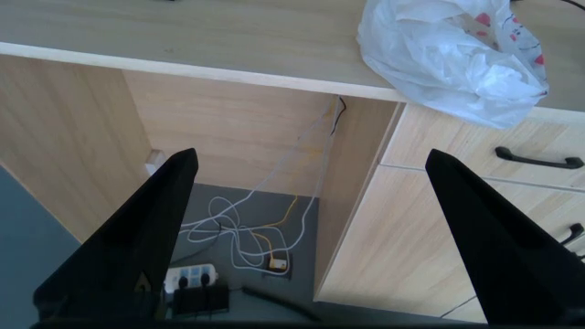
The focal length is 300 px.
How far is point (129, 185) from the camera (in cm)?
110.4
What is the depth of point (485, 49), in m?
0.318
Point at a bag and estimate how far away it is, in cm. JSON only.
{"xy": [452, 55], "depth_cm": 32.9}
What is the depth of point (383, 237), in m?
0.684
